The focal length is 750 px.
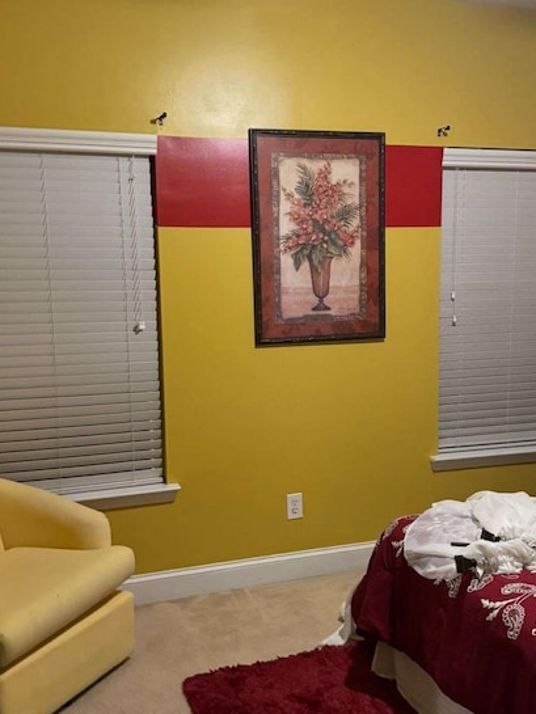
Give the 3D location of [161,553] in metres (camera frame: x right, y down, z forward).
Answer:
(-0.48, 0.90, 3.44)

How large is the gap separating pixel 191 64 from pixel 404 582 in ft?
7.55

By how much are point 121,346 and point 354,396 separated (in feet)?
3.79

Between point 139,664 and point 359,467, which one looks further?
point 359,467

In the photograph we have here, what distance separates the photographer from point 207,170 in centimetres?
333

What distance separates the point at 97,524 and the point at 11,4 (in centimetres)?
207

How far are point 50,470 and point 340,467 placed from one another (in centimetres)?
137

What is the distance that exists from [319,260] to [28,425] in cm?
150

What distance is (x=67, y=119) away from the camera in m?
3.14

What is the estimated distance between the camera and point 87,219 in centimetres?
321

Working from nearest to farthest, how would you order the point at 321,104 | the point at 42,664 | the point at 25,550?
1. the point at 42,664
2. the point at 25,550
3. the point at 321,104

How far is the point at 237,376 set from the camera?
3.48m

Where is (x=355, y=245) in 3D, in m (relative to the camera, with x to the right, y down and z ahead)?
(0.42, -0.53, 3.57)

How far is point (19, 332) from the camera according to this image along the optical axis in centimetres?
316

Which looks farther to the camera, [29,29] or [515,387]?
[515,387]

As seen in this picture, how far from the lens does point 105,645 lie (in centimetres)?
277

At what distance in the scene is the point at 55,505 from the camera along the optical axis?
2.99 meters

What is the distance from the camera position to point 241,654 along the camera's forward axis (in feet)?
9.71

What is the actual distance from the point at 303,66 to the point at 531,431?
86.9 inches

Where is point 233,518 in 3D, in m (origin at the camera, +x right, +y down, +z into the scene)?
(-0.16, 0.76, 3.54)

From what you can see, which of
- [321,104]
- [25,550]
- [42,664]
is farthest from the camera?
[321,104]

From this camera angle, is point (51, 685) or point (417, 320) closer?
point (51, 685)

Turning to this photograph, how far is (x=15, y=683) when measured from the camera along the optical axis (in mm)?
2381
